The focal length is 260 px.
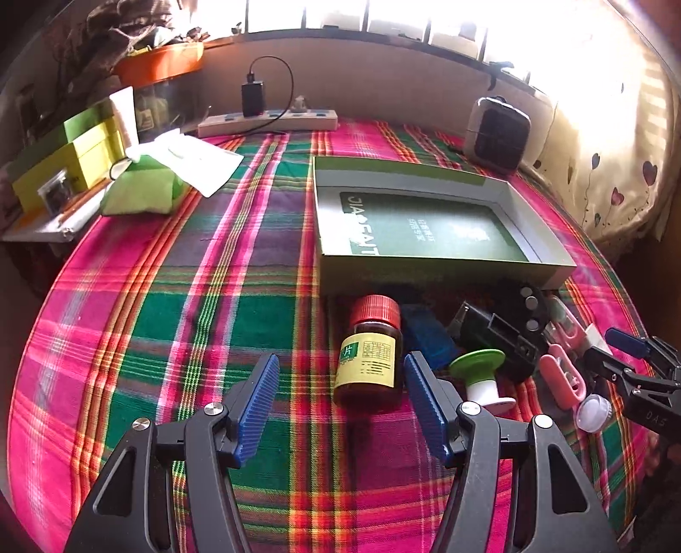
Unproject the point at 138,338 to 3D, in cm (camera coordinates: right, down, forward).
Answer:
(-13.1, 3.2, 13.2)

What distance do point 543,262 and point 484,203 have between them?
0.11m

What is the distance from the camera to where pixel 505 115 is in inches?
12.03

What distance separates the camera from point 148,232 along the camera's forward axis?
0.20 m

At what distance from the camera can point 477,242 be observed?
0.22 meters

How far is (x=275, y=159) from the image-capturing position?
0.29 metres

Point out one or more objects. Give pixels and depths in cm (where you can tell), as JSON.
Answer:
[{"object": "plaid cloth", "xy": [213, 306], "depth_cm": 15.5}, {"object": "small white cap", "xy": [594, 411]}, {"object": "green-and-white spool", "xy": [481, 374], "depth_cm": 11.7}, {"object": "brown bottle", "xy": [370, 353], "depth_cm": 11.5}]

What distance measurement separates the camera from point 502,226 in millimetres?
253

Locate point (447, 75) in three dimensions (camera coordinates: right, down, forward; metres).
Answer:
(0.247, -0.490, 0.414)

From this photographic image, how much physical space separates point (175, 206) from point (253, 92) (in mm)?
294

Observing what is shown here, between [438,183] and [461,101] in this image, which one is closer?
[438,183]

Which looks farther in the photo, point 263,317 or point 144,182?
point 144,182

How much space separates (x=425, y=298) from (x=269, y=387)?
12.0cm

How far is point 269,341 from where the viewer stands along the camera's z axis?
0.14m

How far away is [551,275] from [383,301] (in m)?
0.17

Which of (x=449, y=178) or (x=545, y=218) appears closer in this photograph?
(x=449, y=178)

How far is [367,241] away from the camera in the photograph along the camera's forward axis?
20.4 centimetres

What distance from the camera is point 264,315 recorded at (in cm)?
15.5
